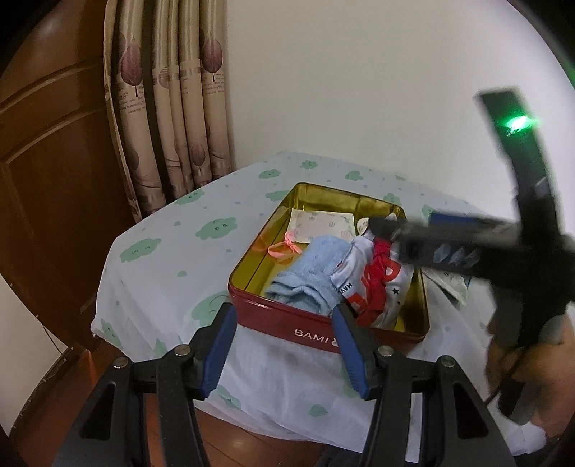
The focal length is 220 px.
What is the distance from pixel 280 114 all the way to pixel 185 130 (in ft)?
1.06

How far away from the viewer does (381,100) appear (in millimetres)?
444

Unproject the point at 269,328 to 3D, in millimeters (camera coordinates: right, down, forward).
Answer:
(-11, 72, 186)

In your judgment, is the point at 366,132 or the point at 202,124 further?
the point at 202,124

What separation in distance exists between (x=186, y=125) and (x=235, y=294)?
693 millimetres

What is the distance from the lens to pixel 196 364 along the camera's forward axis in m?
0.07

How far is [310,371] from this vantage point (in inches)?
6.61

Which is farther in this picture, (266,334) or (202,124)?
(202,124)

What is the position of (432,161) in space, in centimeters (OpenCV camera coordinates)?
(40.7, -23.5, 46.5)

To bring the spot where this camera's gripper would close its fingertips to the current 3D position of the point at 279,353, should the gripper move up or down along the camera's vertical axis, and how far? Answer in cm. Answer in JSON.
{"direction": "down", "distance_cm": 6.0}

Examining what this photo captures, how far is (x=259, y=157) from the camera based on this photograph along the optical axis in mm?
763

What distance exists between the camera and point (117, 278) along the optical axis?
25.4 centimetres

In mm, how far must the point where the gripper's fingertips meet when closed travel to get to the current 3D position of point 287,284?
69

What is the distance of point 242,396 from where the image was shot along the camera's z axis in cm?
16.0

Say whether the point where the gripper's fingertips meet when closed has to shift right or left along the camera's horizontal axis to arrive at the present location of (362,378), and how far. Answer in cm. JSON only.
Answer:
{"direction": "right", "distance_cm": 2.9}

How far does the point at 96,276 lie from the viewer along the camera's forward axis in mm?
608

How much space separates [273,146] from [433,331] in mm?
706

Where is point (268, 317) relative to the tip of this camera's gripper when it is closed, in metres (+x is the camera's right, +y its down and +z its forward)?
(-0.012, 0.023, 0.046)

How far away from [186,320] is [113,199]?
2.172ft

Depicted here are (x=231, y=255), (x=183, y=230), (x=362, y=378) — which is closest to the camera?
(x=362, y=378)

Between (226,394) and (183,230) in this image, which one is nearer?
(226,394)

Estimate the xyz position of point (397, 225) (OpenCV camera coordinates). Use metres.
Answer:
(0.076, -0.014, 0.132)

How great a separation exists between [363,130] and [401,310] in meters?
0.52

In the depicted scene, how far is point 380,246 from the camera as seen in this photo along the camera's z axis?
22.3 centimetres

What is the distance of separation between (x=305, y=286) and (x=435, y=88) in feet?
1.92

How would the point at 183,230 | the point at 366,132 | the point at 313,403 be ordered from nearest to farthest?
the point at 313,403 → the point at 183,230 → the point at 366,132

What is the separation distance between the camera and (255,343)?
0.618 ft
